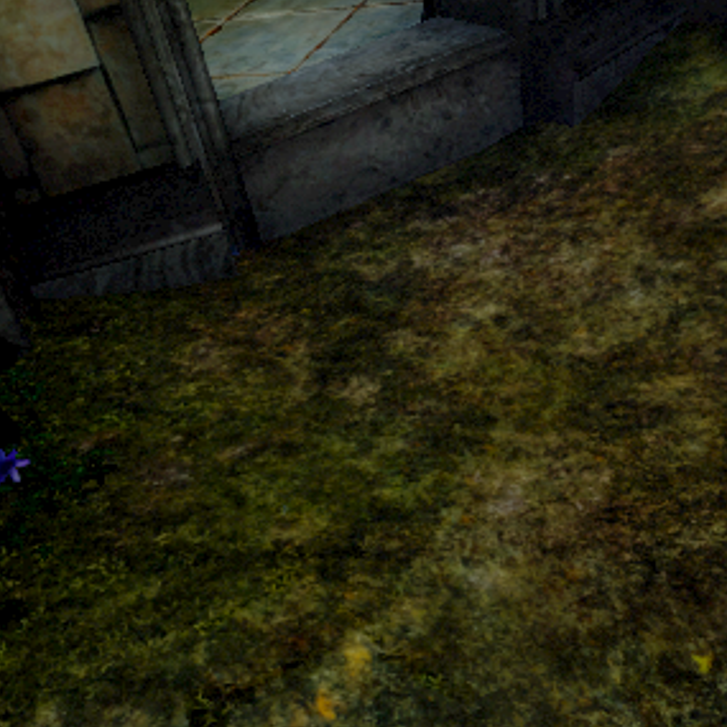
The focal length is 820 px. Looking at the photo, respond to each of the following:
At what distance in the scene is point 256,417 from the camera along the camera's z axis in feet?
9.46

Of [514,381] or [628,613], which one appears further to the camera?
[514,381]

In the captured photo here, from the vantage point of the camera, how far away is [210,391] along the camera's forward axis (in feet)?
9.92

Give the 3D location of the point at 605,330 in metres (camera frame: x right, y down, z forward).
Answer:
(0.87, -0.12, 3.05)

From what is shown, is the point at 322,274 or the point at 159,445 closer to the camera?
the point at 159,445

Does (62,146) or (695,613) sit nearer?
(695,613)

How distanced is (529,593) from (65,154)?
281cm

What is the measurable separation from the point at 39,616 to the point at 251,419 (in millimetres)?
979

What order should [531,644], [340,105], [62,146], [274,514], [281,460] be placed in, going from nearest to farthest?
1. [531,644]
2. [274,514]
3. [281,460]
4. [62,146]
5. [340,105]

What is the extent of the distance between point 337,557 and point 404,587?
8.4 inches

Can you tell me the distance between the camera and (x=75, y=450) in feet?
9.03

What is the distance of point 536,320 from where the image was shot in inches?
125

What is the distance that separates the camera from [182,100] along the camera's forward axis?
3.58 meters

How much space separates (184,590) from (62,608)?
338 millimetres

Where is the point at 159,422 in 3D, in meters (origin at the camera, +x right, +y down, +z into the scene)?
(-0.73, 0.21, 2.86)

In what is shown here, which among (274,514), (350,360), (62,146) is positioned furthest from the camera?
(62,146)

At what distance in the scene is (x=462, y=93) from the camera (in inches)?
166

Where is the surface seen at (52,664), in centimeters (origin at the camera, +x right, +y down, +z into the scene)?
(-81, 78, 206)

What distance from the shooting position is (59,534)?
2.43 metres

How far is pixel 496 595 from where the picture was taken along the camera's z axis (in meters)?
2.17

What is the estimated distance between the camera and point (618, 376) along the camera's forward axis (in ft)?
9.29

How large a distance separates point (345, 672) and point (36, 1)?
2914 mm

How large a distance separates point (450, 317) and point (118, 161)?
1722mm
